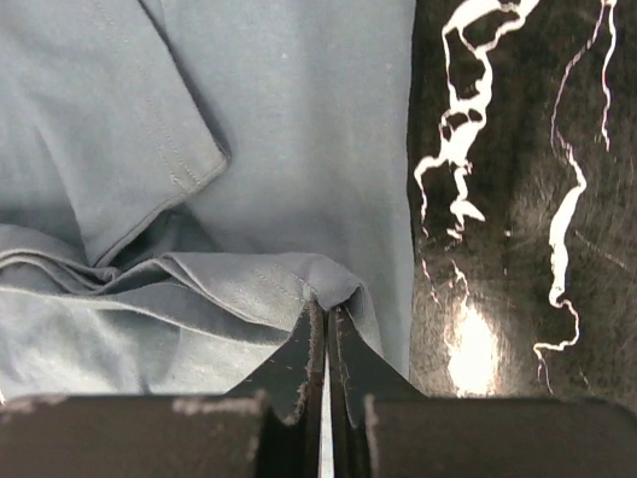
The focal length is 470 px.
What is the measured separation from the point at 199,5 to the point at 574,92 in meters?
0.14

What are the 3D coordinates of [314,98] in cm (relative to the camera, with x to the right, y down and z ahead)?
(-0.2, -5.4, 18.4)

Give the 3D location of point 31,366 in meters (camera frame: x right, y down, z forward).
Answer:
(-0.151, 0.067, 0.248)

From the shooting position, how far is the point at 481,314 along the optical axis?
0.20m

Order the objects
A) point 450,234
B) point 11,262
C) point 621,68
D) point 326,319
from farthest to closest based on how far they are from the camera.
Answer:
point 11,262
point 450,234
point 621,68
point 326,319

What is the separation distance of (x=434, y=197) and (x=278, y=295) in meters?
0.08

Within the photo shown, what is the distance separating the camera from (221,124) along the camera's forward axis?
19.7cm

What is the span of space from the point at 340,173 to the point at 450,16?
69 mm

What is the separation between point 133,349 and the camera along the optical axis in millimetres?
223

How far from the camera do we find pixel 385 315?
204 mm

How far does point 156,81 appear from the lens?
200mm

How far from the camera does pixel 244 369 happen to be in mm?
208

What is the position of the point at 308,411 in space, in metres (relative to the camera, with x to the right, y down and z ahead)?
(-0.002, 0.026, 0.071)

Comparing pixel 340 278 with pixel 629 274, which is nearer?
pixel 340 278

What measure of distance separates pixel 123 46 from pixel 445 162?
0.462ft

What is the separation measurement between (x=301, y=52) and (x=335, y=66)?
0.048 ft

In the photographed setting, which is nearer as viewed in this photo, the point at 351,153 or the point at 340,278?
the point at 340,278

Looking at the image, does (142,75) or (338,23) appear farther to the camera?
(142,75)

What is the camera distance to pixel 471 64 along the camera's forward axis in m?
0.17

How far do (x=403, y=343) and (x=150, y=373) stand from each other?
0.394 ft

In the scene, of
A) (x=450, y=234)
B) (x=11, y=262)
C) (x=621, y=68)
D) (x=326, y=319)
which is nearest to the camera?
(x=326, y=319)

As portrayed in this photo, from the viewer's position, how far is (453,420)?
33mm

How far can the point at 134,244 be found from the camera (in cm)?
21.6
